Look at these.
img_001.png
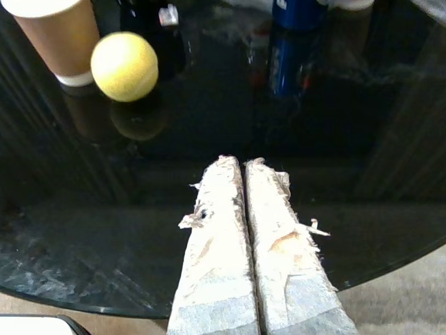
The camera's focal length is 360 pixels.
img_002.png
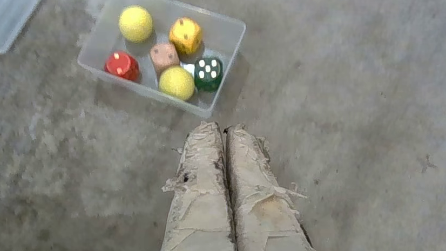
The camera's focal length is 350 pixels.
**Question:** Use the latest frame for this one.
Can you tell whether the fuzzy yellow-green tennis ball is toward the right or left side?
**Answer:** left

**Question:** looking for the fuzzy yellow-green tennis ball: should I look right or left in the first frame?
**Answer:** left

